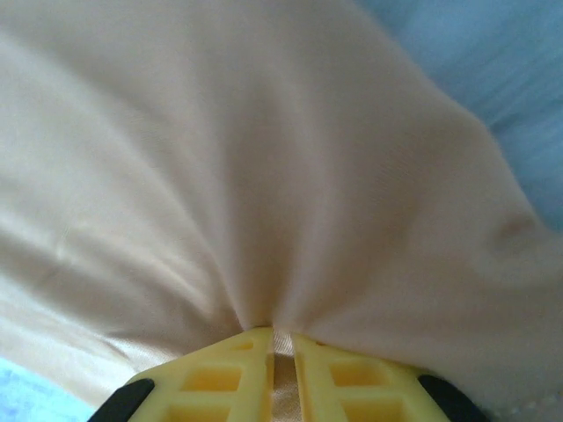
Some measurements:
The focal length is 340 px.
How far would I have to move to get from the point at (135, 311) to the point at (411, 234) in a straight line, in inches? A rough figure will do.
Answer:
Approximately 4 inches.
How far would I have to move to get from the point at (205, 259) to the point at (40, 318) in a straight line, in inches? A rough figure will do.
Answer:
Approximately 4 inches.
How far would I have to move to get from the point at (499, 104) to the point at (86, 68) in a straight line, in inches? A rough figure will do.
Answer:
Approximately 3 inches.
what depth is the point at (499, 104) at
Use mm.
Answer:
Approximately 48 millimeters.
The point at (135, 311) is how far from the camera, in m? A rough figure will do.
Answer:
Approximately 0.12 meters.
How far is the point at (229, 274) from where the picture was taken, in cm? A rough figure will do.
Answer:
Approximately 9 centimeters.
